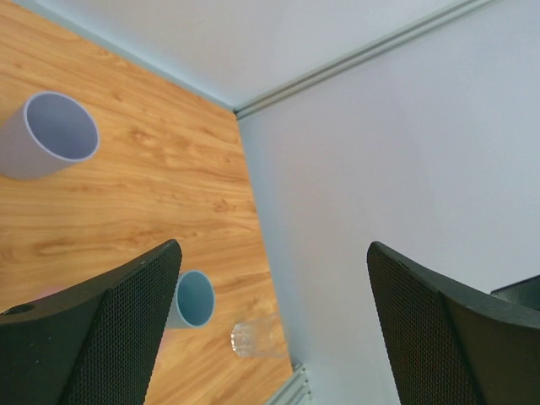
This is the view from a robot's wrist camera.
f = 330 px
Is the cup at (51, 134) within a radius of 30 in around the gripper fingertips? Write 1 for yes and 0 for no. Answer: 1
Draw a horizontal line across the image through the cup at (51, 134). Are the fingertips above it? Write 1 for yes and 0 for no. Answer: 0
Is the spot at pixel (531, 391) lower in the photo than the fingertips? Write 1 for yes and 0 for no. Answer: 1
